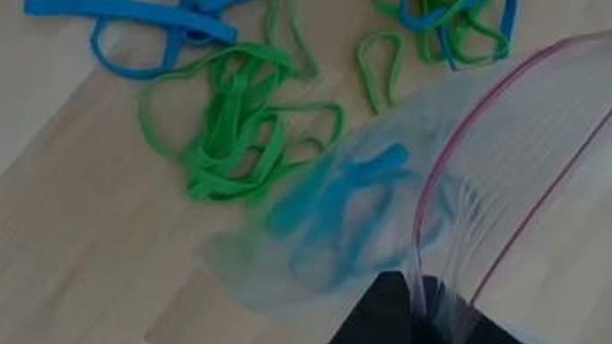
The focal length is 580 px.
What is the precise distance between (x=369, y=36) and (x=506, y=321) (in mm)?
176

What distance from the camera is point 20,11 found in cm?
23.4

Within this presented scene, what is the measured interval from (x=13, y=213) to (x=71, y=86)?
5.6 centimetres

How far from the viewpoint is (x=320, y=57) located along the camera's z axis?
0.904 feet

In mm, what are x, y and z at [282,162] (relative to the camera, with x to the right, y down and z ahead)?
(-10, -4, 271)

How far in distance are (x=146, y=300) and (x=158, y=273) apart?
0.042 feet

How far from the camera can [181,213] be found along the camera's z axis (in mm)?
258

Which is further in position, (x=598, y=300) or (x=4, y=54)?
(x=598, y=300)

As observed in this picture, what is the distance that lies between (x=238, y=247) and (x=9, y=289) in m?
0.094

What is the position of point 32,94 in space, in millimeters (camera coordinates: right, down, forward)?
(-108, -30, 237)

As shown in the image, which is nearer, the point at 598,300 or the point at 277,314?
the point at 277,314

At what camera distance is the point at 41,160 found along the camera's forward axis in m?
0.239

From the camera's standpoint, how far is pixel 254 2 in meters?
0.264

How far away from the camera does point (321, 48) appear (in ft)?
0.904

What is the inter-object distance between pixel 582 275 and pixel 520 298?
4.8cm

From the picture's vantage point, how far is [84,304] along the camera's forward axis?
0.811ft

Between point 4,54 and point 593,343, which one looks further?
point 593,343

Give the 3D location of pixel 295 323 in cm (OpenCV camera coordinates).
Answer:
(-0.5, 7.4, 27.9)

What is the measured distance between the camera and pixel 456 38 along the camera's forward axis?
29.4cm

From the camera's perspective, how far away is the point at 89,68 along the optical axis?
244 mm

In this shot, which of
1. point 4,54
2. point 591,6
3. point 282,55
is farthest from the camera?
point 591,6

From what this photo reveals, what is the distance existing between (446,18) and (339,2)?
5.4 cm

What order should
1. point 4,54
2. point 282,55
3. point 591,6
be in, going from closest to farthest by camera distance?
point 4,54, point 282,55, point 591,6
